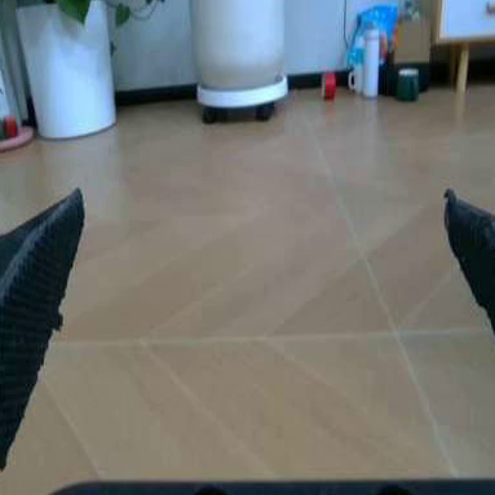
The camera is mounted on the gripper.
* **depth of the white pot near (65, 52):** 169 centimetres
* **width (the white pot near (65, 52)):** 35 centimetres
